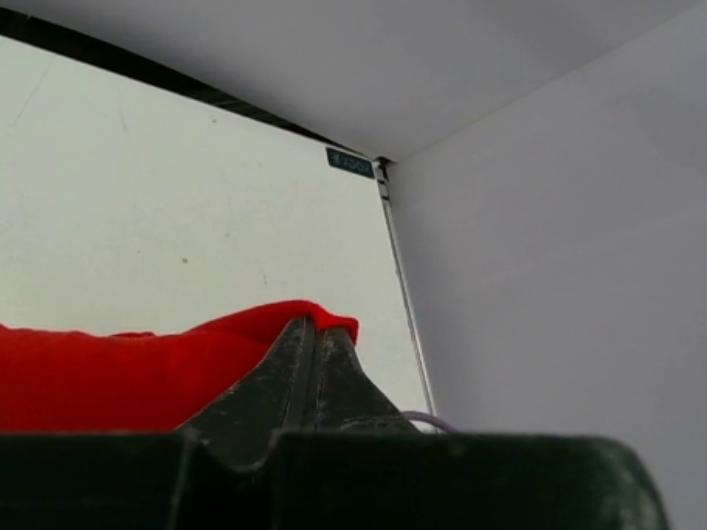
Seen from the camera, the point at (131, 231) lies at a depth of 62.8 cm.
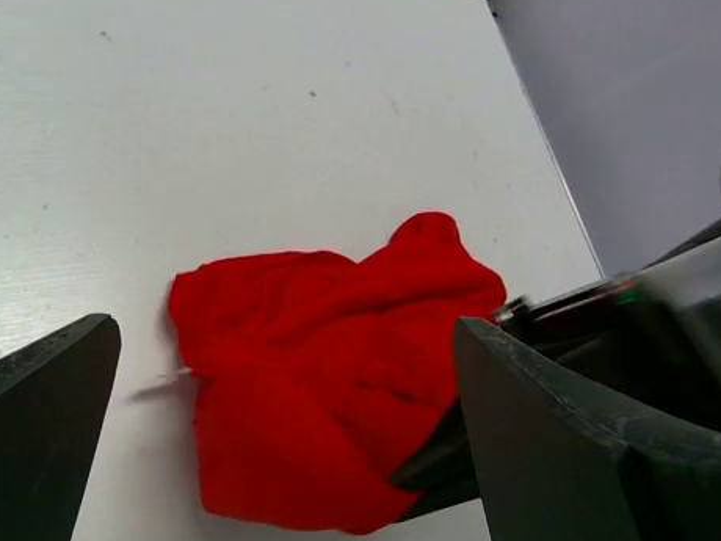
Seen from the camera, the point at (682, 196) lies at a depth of 82.8 cm.
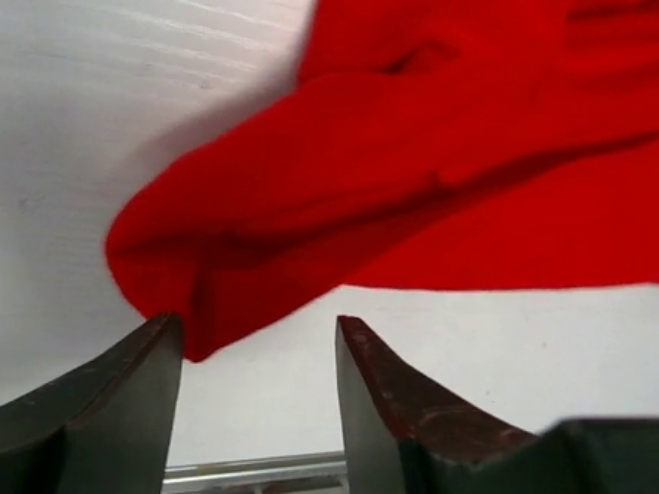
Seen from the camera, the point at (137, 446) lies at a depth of 10.5 cm.
